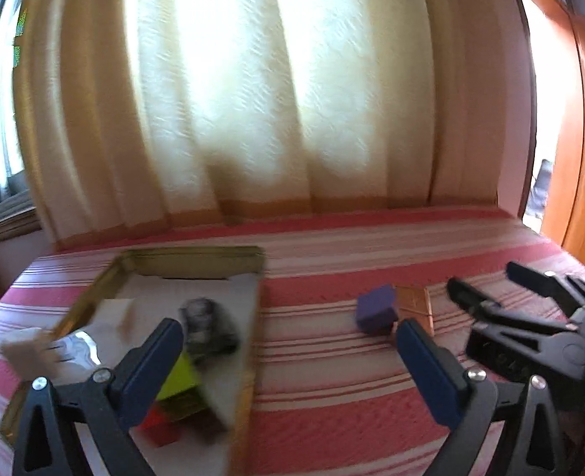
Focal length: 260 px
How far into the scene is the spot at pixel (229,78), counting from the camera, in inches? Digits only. 13.1
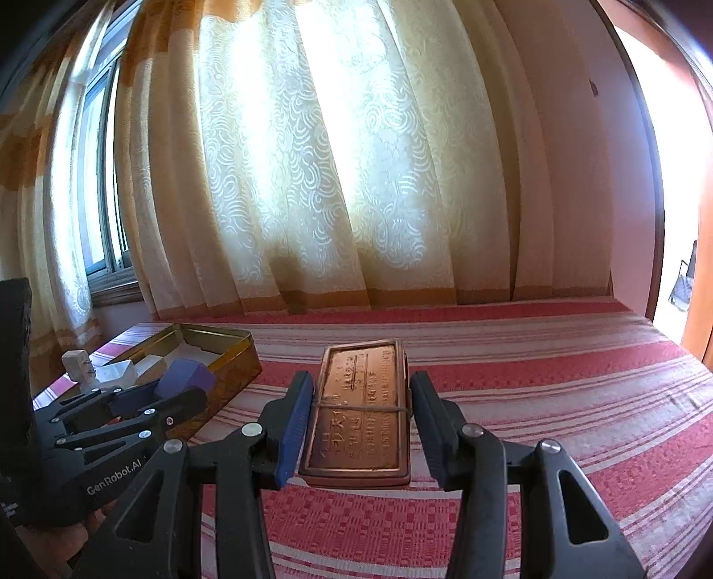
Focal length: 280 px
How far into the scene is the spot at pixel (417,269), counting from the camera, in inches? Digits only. 17.2
